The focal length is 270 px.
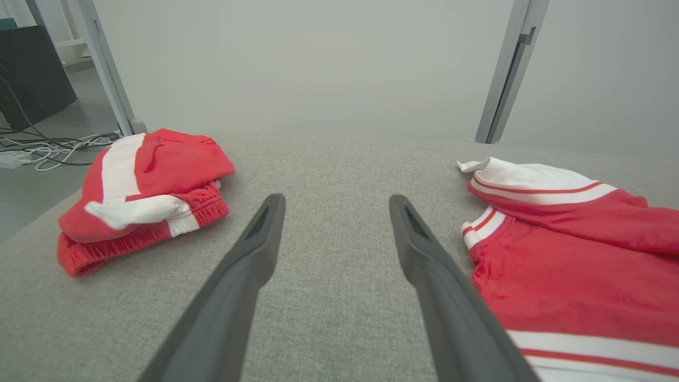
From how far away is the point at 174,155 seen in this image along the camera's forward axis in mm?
283

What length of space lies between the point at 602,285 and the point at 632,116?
2.249 ft

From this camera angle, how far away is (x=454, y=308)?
0.061m

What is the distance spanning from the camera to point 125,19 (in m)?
0.634

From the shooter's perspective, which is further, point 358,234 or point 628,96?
point 628,96

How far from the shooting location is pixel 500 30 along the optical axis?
0.533 metres

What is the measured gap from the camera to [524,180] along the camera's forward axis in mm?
223

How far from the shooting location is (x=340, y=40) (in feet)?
1.947

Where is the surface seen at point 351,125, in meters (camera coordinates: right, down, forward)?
(0.031, -0.169, 0.704)

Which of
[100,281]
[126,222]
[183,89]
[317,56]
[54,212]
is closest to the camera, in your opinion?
[126,222]

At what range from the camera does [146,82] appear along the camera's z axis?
0.725 meters

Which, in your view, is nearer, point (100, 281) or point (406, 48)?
point (100, 281)

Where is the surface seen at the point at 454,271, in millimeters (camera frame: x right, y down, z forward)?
(30, 21, 69)

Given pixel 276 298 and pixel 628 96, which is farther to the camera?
pixel 628 96

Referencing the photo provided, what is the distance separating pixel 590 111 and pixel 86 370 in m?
0.897

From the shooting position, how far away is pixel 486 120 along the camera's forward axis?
64.5 centimetres

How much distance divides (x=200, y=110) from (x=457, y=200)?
0.735 meters

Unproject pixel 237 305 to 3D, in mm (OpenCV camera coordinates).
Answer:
(-27, 30, 71)

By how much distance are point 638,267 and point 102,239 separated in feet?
1.222

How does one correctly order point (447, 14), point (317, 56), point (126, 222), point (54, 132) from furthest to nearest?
point (54, 132)
point (317, 56)
point (447, 14)
point (126, 222)

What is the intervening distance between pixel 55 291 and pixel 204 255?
10.8 centimetres

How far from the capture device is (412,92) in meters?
0.631

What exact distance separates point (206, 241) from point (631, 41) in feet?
2.732
